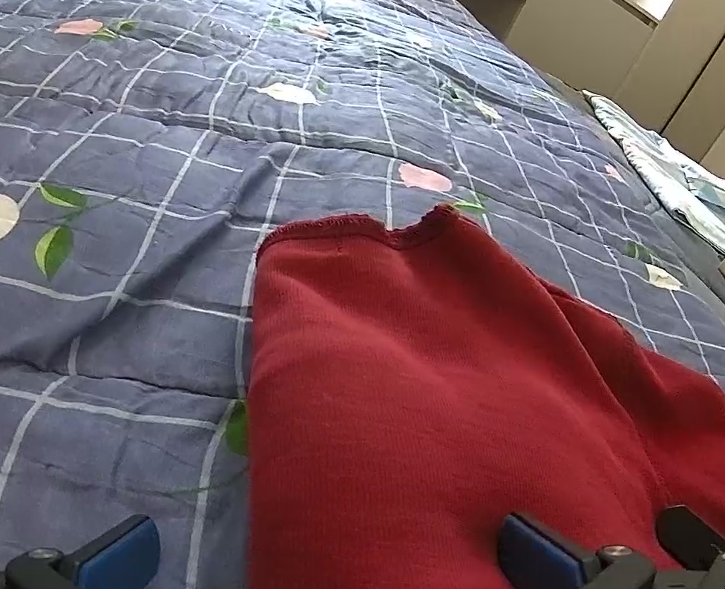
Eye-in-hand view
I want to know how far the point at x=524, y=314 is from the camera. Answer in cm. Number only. 23.0
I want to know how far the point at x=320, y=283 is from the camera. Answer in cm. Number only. 21.0
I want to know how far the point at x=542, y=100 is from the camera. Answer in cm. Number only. 72.6
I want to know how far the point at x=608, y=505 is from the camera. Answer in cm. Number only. 15.8
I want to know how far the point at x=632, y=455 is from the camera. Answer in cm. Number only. 20.2
